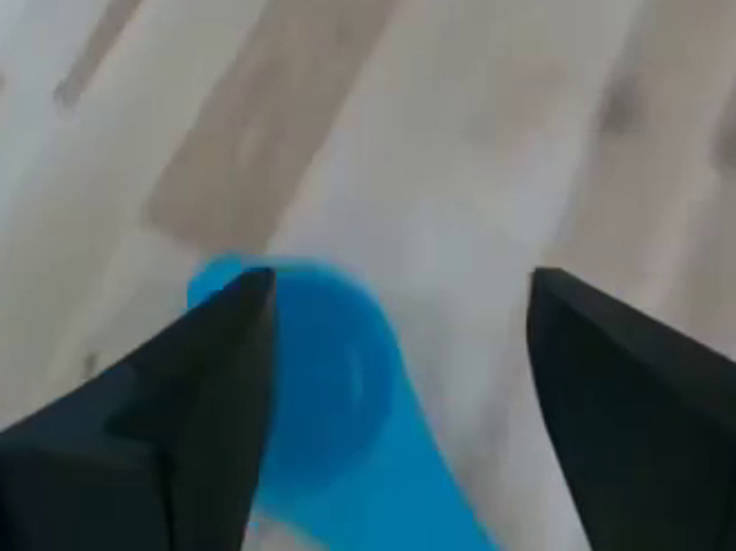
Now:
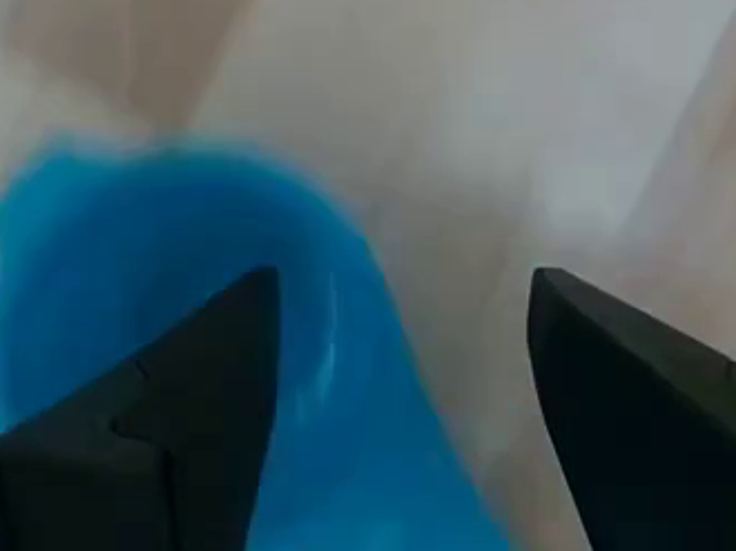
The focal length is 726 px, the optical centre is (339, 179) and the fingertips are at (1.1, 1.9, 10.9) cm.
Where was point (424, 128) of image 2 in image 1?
[396, 263]
